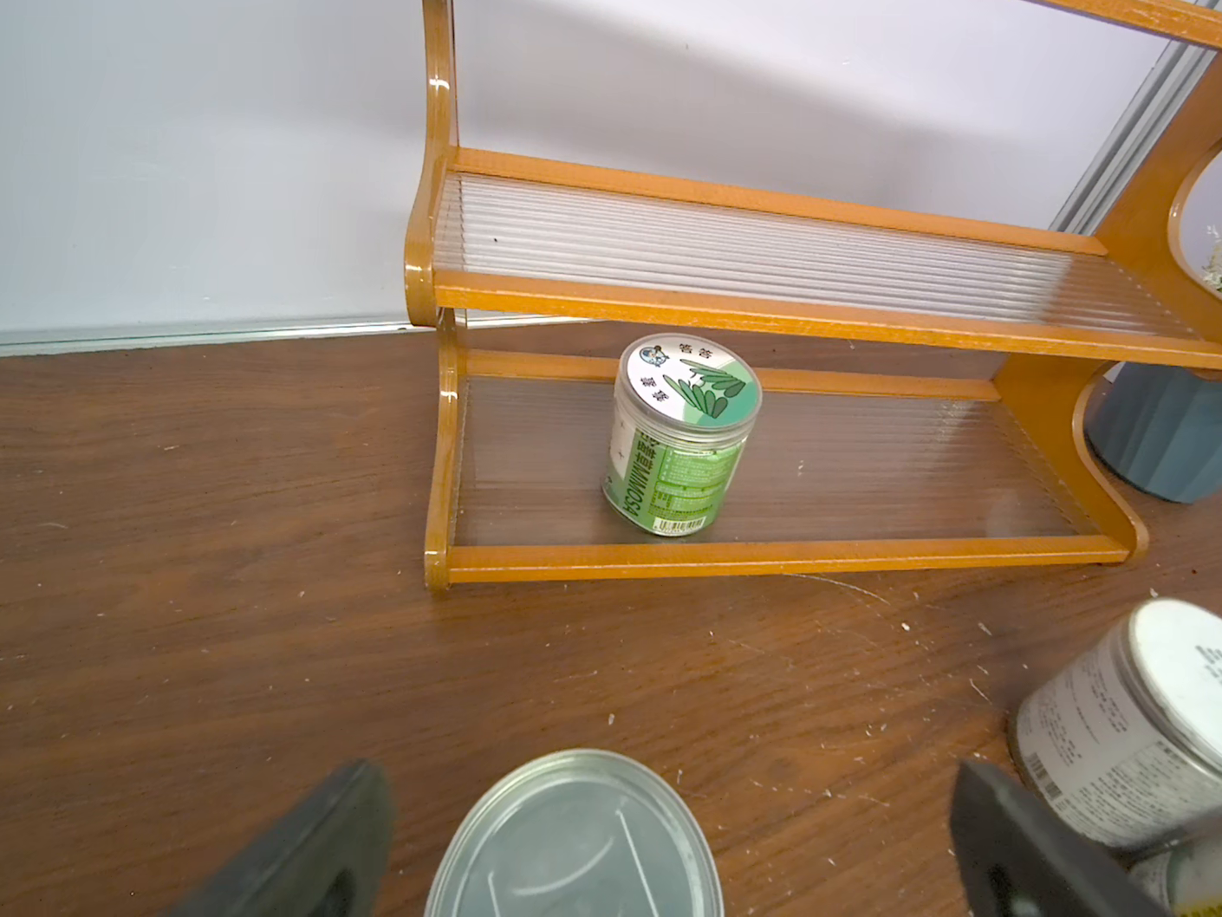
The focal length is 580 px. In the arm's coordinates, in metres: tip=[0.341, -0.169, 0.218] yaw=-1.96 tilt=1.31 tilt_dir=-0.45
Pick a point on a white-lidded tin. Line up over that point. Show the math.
White-lidded tin: pixel (1178, 731)
Spot straight below the gripper: (596, 903)
Gap right in the picture ≈ 0.246 m
Gap up in the picture ≈ 0.069 m
Picture right, in the arm's axes = (cos(yaw), sin(yaw)) = (cos(-1.96), sin(-1.96)) = (-0.379, -0.925)
Picture up, in the arm's axes = (-sin(yaw), cos(yaw)) = (0.925, -0.379)
Move = gap right × picture right + gap up × picture up = 0.246 × (-0.379, -0.925) + 0.069 × (0.925, -0.379) = (-0.029, -0.254) m
Goal = tip + move = (0.341, -0.169) + (-0.029, -0.254) = (0.312, -0.423) m
Distance to move = √((-0.029)² + (-0.254)²) = 0.256 m
Lined up already (within 0.02 m)? 0.256 ≥ 0.02, so no
